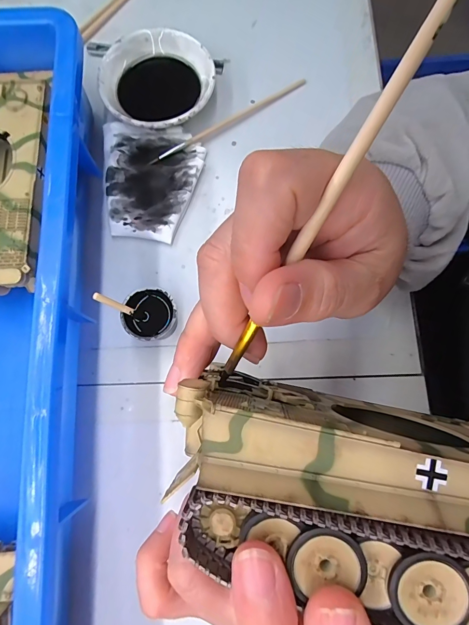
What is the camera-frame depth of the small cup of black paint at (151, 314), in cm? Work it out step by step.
Edges: (119, 314), (176, 314)
Actual span across the view ≈ 4.2 cm
Span in pixels = 176 - 119 = 57 px
Focal length ≈ 340 px
Depth = focal length × actual span / span in pixels = 340 × 4.2 / 57 = 25.1 cm
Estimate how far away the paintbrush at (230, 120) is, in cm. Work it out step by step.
Edges: (151, 164), (306, 82)
Actual span across the view ≈ 15.1 cm
Span in pixels = √((306 - 151)² + (164 - 82)²) = 175 px
Depth = focal length × actual span / span in pixels = 340 × 15.1 / 175 = 29.3 cm
